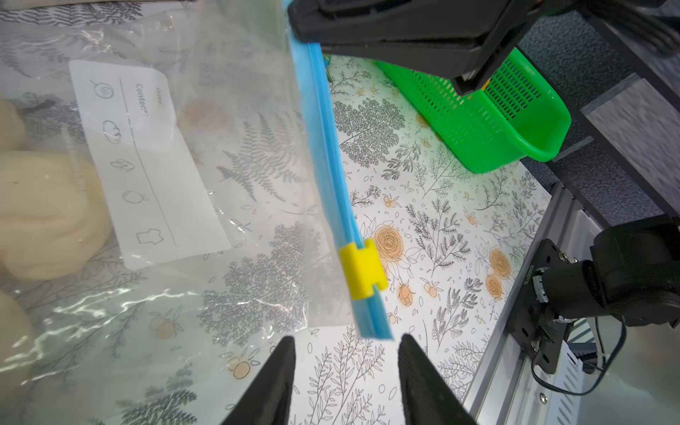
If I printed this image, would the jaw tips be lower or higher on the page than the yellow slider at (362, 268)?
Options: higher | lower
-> lower
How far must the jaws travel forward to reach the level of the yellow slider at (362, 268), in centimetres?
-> 0.9 cm
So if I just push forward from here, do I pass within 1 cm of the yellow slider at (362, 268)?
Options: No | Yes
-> No
